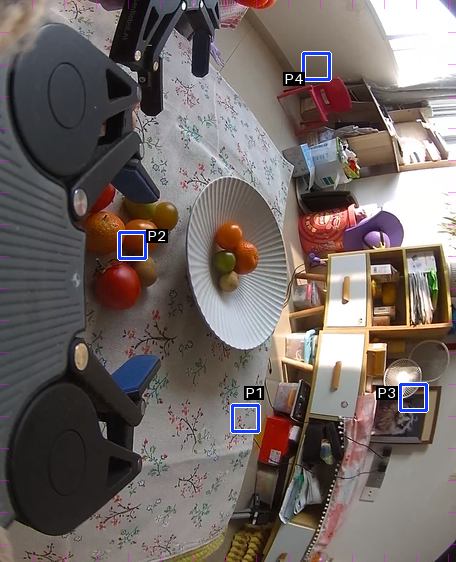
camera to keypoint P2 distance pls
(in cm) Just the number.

21.8

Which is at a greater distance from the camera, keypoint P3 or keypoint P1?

keypoint P3

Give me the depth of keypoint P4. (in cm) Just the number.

163.8

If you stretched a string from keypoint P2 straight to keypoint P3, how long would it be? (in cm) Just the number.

131.5

